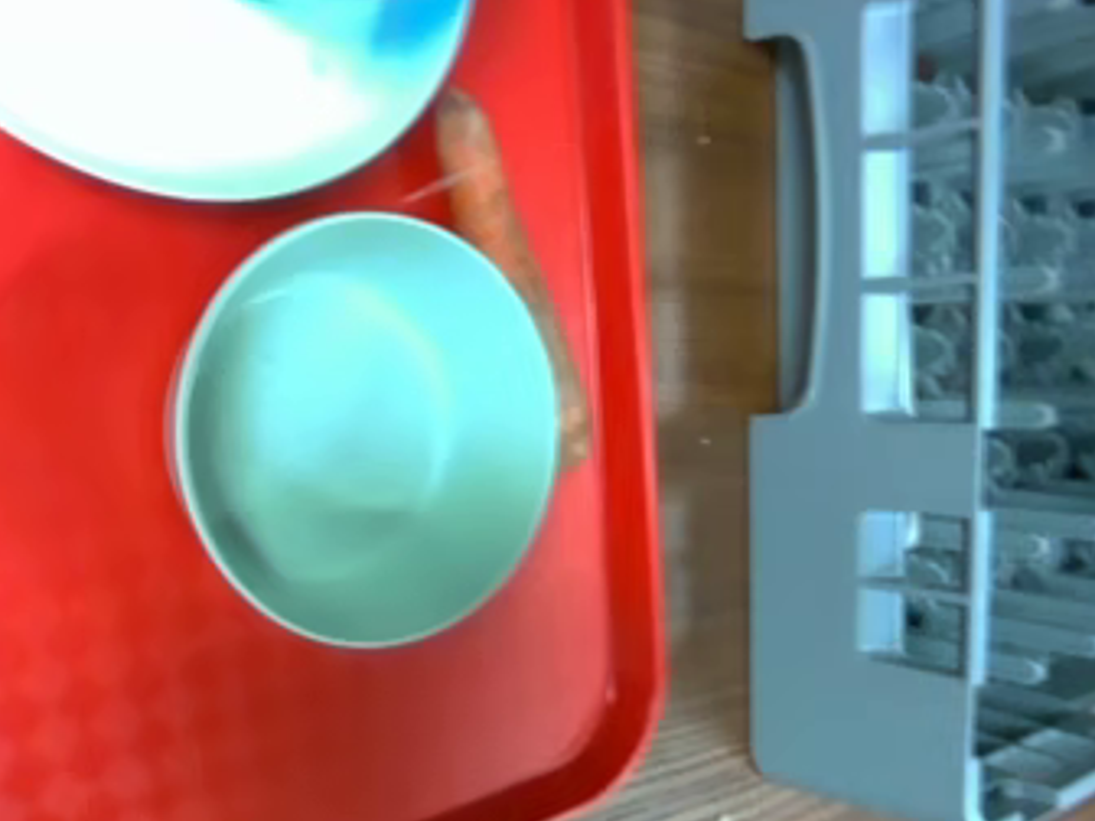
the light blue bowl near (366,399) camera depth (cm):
33.8
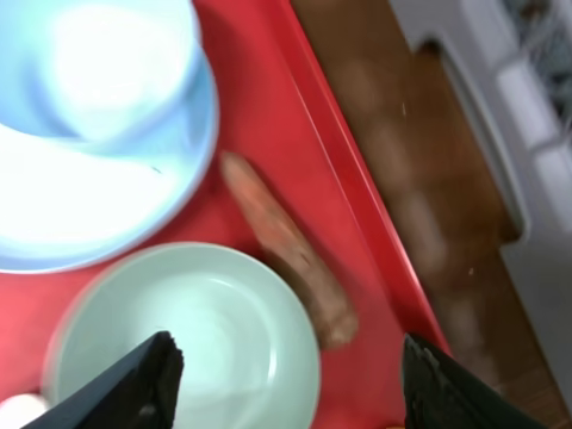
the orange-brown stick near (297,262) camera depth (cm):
20.9
